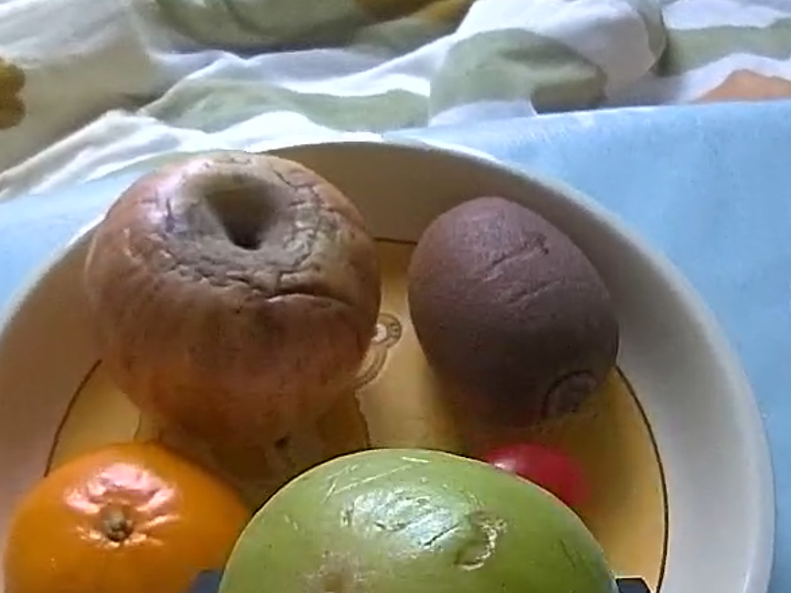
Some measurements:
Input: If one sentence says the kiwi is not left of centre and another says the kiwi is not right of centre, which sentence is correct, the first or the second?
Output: The first
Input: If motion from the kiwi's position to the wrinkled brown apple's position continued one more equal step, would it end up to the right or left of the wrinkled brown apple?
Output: Left
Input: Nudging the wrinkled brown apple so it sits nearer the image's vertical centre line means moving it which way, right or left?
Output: Right
